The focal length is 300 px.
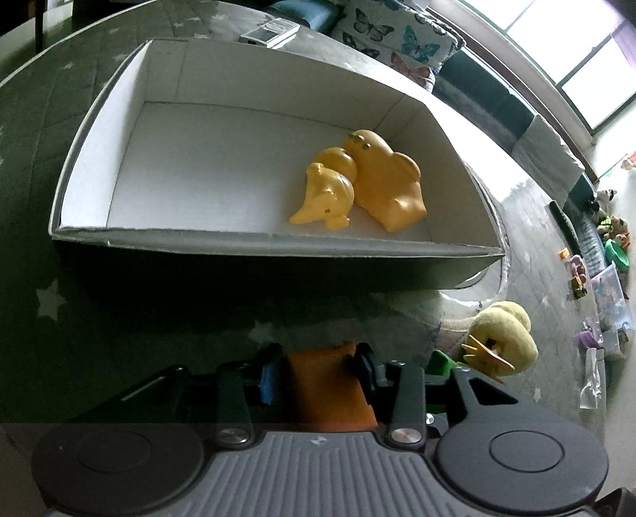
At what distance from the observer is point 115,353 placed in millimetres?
132

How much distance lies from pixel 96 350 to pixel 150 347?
34mm

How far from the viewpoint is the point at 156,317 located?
0.150m

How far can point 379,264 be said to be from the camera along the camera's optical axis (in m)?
0.149

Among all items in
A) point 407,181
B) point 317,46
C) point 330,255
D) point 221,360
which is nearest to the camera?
point 330,255

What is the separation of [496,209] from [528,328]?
233 millimetres

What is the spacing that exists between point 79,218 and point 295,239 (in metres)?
0.104

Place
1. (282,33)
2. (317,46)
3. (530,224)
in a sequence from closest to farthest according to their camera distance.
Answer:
(282,33), (317,46), (530,224)

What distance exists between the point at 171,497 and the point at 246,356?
126 millimetres

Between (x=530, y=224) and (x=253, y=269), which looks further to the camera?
(x=530, y=224)

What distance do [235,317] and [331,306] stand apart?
65mm

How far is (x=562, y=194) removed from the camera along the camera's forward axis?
1.505 metres

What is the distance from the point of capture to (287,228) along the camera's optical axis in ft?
0.664

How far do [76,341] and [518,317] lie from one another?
325mm

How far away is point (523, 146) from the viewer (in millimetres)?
1466

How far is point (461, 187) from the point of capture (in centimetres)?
23.1

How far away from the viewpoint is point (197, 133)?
20.5 centimetres

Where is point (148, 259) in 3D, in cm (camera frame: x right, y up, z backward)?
(-6.7, 0.8, -10.2)

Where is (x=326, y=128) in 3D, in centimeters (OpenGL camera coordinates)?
(0.7, 15.2, -27.1)

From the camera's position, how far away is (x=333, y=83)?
228 millimetres

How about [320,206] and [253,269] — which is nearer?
[253,269]

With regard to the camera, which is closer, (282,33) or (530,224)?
(282,33)

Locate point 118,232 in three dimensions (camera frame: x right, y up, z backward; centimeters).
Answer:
(-7.5, 1.8, -9.1)
